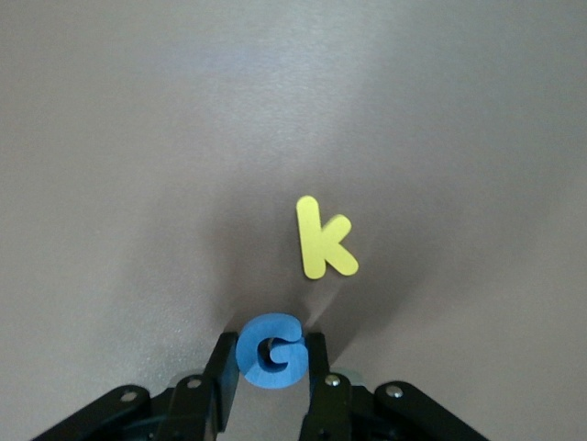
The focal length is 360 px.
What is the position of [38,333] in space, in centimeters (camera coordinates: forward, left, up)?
(15.5, 11.3, -4.9)

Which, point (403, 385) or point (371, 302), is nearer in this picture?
point (403, 385)

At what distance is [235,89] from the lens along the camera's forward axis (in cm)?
14.3

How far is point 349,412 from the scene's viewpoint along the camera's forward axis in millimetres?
97

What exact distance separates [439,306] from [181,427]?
4.47 inches

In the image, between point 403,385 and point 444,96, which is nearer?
point 403,385

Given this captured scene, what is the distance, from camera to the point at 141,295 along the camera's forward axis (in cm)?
15.3

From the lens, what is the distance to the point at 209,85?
14.3 cm

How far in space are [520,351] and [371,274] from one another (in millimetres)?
76

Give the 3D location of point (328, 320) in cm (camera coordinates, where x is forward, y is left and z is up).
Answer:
(15.4, -1.4, -4.3)

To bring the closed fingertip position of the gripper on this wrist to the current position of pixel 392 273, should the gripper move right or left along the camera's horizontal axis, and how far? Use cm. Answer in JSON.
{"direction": "right", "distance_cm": 5.2}

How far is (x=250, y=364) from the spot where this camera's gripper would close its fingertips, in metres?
0.024

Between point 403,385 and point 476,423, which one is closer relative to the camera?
point 403,385

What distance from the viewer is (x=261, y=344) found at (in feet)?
0.491

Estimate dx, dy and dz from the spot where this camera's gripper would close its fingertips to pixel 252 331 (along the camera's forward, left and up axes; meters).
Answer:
(-0.023, 0.006, 0.016)

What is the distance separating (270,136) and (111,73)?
6.9cm

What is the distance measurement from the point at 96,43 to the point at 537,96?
0.180 m

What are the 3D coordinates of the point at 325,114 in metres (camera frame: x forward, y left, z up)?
(0.144, -0.012, 0.044)

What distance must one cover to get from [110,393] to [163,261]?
0.183ft

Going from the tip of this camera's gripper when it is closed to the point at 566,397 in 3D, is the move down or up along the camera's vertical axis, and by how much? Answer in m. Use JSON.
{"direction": "down", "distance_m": 0.019}

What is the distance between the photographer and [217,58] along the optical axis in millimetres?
142

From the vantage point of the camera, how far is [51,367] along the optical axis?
156 millimetres

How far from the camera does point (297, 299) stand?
0.503 feet

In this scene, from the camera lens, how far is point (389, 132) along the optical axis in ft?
0.476

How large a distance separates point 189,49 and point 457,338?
16.6cm
